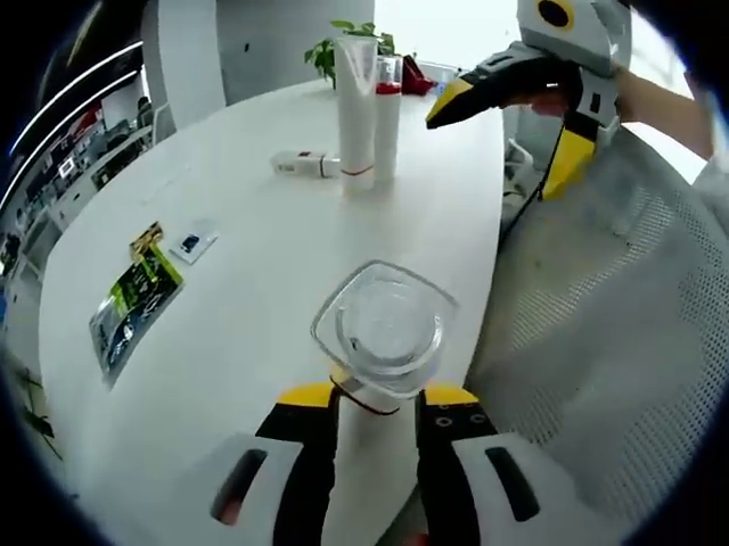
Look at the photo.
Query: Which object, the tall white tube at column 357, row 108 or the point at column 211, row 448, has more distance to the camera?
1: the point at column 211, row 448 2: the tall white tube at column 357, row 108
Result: 2: the tall white tube at column 357, row 108
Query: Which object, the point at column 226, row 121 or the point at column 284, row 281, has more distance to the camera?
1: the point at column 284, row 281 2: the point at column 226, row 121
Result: 2: the point at column 226, row 121
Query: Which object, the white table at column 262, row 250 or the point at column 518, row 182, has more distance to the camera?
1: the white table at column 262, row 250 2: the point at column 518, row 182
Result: 2: the point at column 518, row 182
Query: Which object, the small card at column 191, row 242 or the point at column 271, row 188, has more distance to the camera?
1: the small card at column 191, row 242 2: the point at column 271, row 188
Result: 2: the point at column 271, row 188
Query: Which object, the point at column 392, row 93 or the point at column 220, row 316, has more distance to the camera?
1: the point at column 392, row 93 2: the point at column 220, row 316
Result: 1: the point at column 392, row 93
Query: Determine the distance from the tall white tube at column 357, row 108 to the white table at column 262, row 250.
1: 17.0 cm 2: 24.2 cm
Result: 1: 17.0 cm
